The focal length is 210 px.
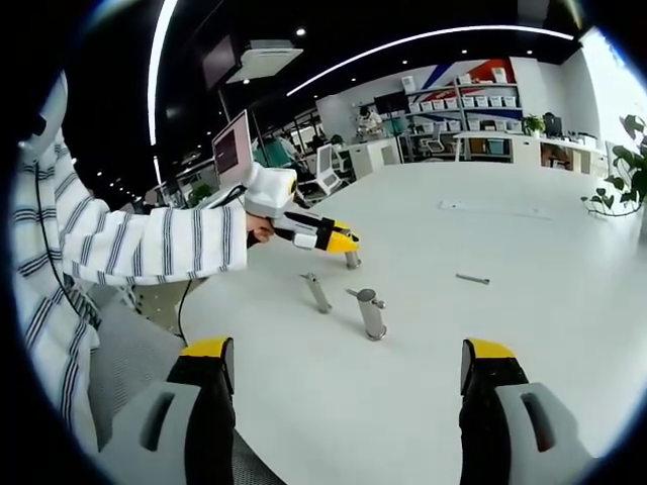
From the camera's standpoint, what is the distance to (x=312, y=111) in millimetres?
5108

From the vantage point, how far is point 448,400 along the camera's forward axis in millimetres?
138

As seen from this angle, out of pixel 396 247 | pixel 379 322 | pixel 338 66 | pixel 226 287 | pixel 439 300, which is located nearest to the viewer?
pixel 379 322

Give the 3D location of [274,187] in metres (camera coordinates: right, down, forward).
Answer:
(-0.087, -0.084, 0.280)

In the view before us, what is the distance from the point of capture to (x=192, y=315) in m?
0.366

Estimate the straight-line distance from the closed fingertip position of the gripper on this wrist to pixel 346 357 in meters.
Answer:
0.112

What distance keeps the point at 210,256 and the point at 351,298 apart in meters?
0.220

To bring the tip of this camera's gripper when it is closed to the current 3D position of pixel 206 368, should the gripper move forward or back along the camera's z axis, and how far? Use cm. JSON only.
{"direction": "back", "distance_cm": 3.5}

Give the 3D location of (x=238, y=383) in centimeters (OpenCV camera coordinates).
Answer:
(-12.5, 17.0, 21.0)

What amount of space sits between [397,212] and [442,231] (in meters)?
0.157

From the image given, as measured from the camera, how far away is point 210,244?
282mm

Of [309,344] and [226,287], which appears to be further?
[226,287]

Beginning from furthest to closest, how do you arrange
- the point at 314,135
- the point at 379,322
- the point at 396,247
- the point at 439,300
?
the point at 314,135
the point at 396,247
the point at 439,300
the point at 379,322

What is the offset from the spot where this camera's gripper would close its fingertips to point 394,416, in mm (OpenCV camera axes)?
(47, 89, 18)

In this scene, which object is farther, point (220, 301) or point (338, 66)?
point (338, 66)

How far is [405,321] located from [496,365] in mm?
156

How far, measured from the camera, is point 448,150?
3.836 m

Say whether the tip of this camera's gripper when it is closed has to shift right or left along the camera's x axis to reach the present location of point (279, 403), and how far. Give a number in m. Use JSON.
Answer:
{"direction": "left", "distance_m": 0.066}

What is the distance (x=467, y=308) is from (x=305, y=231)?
0.241 metres

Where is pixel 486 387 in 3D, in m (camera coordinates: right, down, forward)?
(0.076, 0.071, 0.072)

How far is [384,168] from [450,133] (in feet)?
13.741

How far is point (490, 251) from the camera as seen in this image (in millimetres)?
291

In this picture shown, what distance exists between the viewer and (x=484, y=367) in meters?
0.087

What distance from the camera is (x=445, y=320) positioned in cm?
21.8

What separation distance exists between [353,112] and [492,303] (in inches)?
238.11

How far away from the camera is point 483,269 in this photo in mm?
264

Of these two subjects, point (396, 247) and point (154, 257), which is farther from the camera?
point (396, 247)
